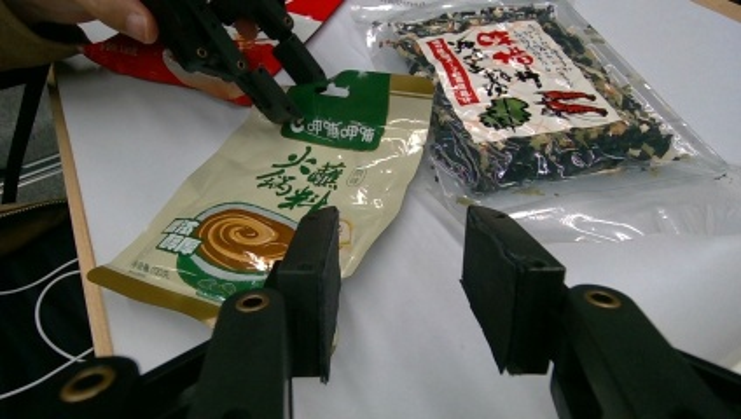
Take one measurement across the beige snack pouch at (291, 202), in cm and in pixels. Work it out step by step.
True span ≈ 18.3 cm
Edges: (182, 311), (417, 77)
Span in the image = √((417 − 182)² + (311 − 77)²) = 332 px
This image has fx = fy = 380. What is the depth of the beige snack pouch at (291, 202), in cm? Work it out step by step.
Depth = focal length × true span ÷ span in the image = 380 × 18.3 ÷ 332 = 20.9 cm
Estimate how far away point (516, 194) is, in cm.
20.3
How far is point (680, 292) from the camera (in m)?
0.185
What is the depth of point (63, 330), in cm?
25.7
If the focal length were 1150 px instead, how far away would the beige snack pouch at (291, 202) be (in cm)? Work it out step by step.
Depth = focal length × true span ÷ span in the image = 1150 × 18.3 ÷ 332 = 63.4 cm
